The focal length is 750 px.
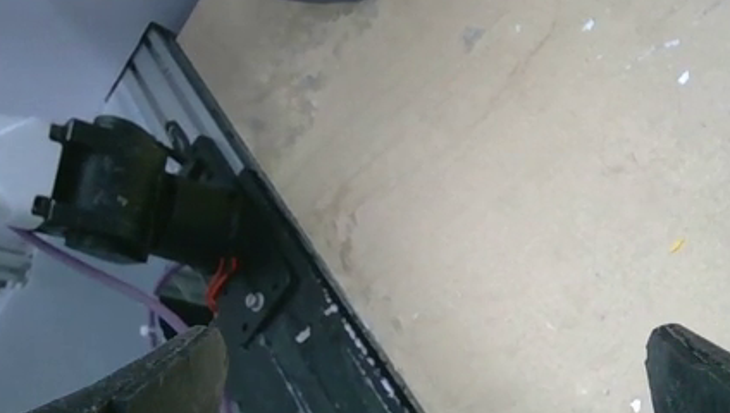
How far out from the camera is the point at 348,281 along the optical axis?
0.496 m

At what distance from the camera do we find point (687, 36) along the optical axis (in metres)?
0.370

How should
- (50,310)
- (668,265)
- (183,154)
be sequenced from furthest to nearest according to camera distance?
(50,310) > (183,154) > (668,265)

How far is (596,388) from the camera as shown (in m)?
0.351

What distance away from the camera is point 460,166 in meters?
0.455

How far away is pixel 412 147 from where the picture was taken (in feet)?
1.604

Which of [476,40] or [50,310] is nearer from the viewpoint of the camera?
[476,40]

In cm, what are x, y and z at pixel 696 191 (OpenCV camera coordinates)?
(15.9, -0.7, 34.3)

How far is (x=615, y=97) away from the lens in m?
0.390

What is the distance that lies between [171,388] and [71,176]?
39.7cm

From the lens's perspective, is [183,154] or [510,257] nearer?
[510,257]

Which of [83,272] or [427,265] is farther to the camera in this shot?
[83,272]

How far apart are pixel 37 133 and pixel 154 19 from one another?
344 millimetres

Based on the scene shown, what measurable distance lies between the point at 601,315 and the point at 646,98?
11.5cm

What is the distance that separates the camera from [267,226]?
56.0 centimetres

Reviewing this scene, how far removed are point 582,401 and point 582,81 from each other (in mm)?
174

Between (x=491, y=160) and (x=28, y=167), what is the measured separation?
27.8 centimetres

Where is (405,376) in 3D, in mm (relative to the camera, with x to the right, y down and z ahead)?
(25, 101, 439)

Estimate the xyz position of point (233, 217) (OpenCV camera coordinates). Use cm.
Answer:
(-9.7, 0.9, 57.5)

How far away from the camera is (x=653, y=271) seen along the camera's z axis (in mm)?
347

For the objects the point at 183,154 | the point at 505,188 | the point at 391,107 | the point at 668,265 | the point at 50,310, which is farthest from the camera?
the point at 50,310

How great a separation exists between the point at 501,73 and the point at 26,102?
537 mm

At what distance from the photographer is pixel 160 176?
533mm
